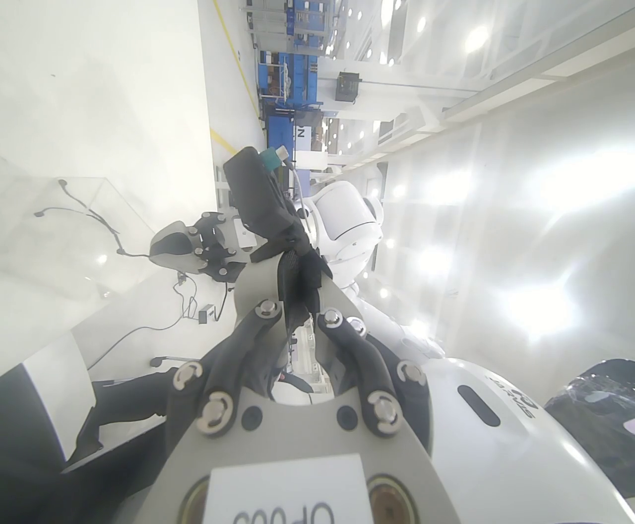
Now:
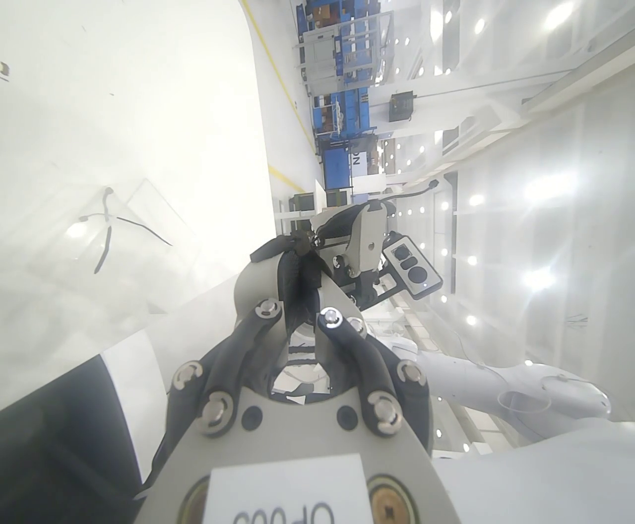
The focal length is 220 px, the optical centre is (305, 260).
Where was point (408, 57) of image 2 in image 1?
[359, 34]
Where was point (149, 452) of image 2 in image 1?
[73, 429]
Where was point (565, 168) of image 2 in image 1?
[461, 175]
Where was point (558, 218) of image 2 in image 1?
[451, 214]
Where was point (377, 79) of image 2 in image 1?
[327, 49]
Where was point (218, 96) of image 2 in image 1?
[161, 66]
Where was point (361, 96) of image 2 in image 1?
[311, 65]
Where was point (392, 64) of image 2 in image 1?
[343, 38]
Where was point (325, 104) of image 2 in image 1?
[272, 62]
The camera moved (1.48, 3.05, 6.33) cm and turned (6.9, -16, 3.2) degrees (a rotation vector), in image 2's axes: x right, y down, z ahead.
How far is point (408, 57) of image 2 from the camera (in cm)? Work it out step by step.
In image 1: (359, 34)
Lens distortion: small
Corrected for the turn = (359, 34) rotated by (-6.9, 16, -3.2) degrees = (408, 60)
Shift in y = 60 - 57 = 3 px, too small to triangulate
Estimated depth: about 467.4 cm
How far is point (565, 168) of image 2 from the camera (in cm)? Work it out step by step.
In image 1: (461, 175)
Lens distortion: small
Corrected for the turn = (461, 175) rotated by (-6.9, 16, -3.2) degrees = (561, 172)
Shift in x = 561 - 565 = -4 px, too small to triangulate
Estimated depth: about 348.3 cm
